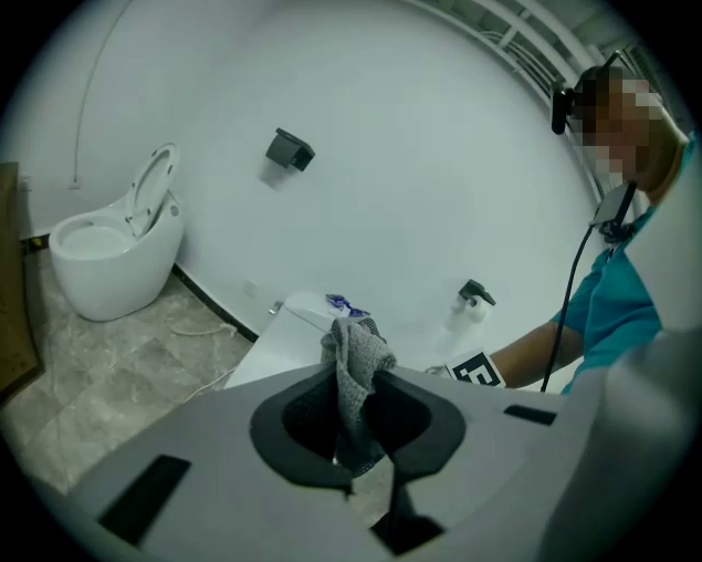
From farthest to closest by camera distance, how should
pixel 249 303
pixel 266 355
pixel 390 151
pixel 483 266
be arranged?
pixel 249 303
pixel 483 266
pixel 390 151
pixel 266 355

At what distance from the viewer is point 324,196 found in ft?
2.286

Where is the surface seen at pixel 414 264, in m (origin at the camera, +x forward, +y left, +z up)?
(0.764, -0.299, 0.077)

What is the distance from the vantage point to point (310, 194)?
69.5 cm

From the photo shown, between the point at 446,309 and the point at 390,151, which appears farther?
the point at 446,309

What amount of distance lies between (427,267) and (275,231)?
0.748 meters

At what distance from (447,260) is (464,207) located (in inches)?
10.80

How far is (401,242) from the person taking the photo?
2.426 ft

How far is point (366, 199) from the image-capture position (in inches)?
27.35

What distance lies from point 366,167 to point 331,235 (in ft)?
1.124

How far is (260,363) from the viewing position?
0.499 metres

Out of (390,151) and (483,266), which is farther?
(483,266)

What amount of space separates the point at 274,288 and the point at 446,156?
1067mm

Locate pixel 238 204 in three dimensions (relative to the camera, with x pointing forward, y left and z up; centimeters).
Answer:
(71.0, 57.0, 39.3)

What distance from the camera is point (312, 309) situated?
534 mm

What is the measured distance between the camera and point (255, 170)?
662 mm

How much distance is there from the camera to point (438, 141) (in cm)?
59.6
